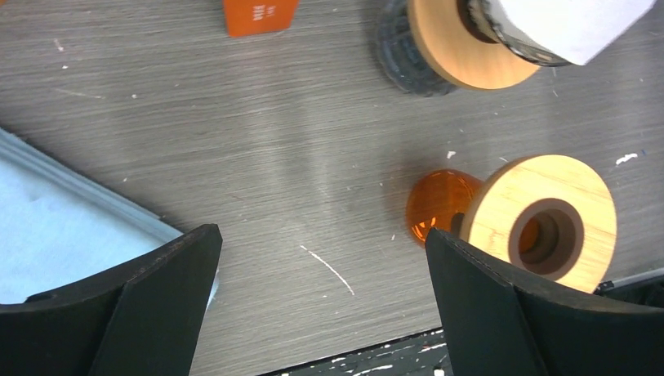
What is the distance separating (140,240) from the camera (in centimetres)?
27.3

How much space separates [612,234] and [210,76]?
0.343m

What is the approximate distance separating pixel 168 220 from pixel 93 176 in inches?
2.83

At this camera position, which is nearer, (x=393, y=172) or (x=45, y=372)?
(x=45, y=372)

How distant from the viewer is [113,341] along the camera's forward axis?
2.95 inches

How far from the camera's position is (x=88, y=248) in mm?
259

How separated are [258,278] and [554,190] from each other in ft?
0.856

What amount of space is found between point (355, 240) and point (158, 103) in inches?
8.83

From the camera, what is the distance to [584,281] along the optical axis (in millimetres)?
254

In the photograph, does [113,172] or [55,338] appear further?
[113,172]

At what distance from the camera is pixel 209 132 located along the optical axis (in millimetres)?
318

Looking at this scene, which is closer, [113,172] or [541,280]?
[541,280]

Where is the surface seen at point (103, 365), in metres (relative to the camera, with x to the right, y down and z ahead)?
(-0.048, 0.037, 0.072)

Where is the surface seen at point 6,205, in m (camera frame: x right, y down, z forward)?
(-0.228, 0.012, 0.240)

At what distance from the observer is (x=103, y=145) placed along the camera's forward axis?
0.299 meters

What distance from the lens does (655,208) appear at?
17.62 inches

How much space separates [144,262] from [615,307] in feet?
0.368

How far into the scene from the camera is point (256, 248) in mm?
339

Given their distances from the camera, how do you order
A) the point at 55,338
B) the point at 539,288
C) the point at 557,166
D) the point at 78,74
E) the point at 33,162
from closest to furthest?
the point at 55,338 → the point at 539,288 → the point at 557,166 → the point at 33,162 → the point at 78,74

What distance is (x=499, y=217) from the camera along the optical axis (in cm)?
23.2

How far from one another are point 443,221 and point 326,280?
5.16 inches

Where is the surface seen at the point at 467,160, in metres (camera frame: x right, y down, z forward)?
(0.145, -0.029, 0.380)

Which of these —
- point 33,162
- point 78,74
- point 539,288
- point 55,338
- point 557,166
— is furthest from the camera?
point 78,74
